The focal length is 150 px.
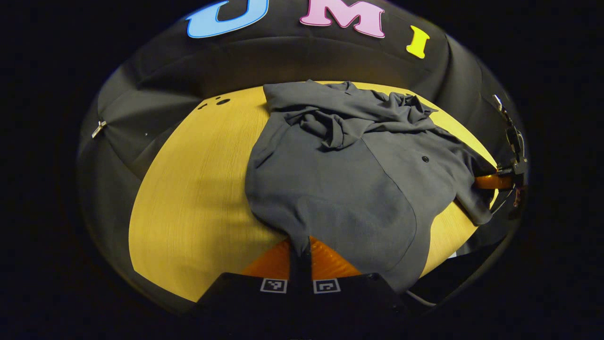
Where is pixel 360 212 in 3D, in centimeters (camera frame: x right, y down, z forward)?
(6.3, 4.7, 14.9)

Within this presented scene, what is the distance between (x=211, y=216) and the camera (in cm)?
15.5

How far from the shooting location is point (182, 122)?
371 millimetres

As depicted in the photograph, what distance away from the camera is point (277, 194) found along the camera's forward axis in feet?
0.549

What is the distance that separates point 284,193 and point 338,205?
62mm

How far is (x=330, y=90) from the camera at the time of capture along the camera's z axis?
27.4 cm

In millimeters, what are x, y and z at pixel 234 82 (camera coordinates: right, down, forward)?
(-268, -414, 456)

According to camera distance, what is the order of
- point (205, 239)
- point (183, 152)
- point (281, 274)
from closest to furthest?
point (281, 274), point (205, 239), point (183, 152)

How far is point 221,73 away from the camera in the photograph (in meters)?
0.393

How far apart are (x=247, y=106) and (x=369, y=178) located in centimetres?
38.7

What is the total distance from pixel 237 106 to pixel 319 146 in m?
0.324

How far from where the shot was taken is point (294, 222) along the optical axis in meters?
0.143

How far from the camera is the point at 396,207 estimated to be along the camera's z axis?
0.483 feet

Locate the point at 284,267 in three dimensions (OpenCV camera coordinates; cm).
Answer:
(-1.2, 7.3, 8.6)

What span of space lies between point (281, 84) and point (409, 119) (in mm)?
295

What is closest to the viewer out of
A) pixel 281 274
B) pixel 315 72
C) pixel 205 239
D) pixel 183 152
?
pixel 281 274

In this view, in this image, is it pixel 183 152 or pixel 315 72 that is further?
pixel 315 72

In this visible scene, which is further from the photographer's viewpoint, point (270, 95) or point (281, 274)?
point (270, 95)

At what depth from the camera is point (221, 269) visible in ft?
0.362

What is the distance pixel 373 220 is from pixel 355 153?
11.7 cm

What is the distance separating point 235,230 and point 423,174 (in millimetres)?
269

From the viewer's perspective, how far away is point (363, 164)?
19.8 centimetres

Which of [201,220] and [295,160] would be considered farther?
[295,160]
